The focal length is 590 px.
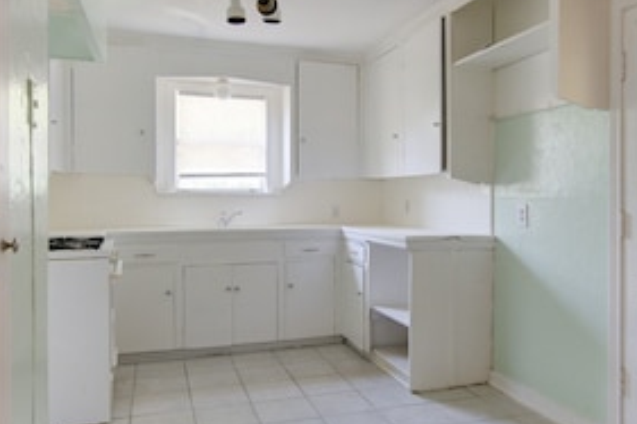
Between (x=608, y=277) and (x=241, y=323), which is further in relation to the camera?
(x=241, y=323)

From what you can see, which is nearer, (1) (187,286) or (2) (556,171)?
(2) (556,171)

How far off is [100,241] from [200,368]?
1284 millimetres

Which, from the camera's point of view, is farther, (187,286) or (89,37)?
(187,286)

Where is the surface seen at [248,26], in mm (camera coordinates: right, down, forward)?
(-491, -1330, 4170)

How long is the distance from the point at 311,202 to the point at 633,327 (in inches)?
121

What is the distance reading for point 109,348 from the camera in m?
3.17

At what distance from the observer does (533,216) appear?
3219mm

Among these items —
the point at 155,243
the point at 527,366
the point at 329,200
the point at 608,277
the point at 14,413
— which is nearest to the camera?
the point at 14,413

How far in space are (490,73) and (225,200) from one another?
240cm

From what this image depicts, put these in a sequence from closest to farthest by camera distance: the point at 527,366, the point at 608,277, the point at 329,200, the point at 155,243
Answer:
the point at 608,277 → the point at 527,366 → the point at 155,243 → the point at 329,200

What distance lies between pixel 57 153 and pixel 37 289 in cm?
301

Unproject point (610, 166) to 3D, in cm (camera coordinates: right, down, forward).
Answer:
(133, -21, 262)

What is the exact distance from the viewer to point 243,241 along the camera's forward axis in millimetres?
4366

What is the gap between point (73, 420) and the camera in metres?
3.04

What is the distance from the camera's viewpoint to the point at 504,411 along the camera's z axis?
10.5 feet

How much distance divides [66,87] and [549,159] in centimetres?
336

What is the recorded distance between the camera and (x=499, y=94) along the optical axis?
355 cm

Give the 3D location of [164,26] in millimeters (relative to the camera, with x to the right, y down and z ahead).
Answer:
(-1099, -1345, 4240)

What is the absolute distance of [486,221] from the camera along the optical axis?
145 inches

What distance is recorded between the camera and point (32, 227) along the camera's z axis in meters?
1.55

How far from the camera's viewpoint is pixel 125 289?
162 inches

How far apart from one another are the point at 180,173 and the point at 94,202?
2.27 ft
